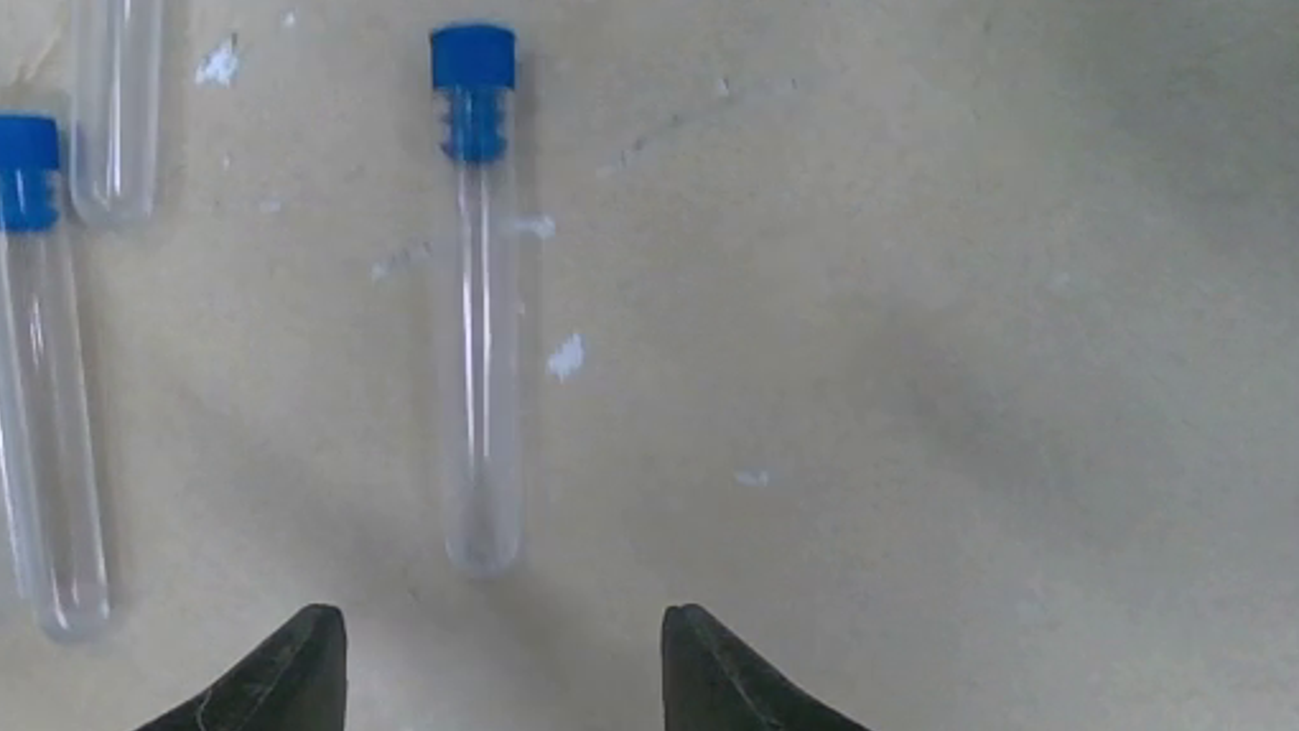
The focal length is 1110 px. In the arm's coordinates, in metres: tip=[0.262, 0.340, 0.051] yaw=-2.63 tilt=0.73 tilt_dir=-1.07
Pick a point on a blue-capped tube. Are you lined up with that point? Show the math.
Blue-capped tube: at (477, 322)
Spot straight below the gripper: (503, 565)
Error right in the picture ≈ -0.004 m
Error up in the picture ≈ 0.041 m
Picture right, in the arm's axes = (cos(yaw), sin(yaw)) = (cos(-2.63), sin(-2.63)) = (-0.872, -0.490)
Picture up, in the arm's axes = (-sin(yaw), cos(yaw)) = (0.490, -0.872)
Move = error right × picture right + error up × picture up = -0.004 × (-0.872, -0.490) + 0.041 × (0.490, -0.872) = (0.024, -0.034) m
Target = tip + move = (0.262, 0.340) + (0.024, -0.034) = (0.286, 0.306) m
Length of the move = √(0.024² + (-0.034)²) = 0.042 m
Lined up (within 0.02 m)? 0.042 ≥ 0.02, so no
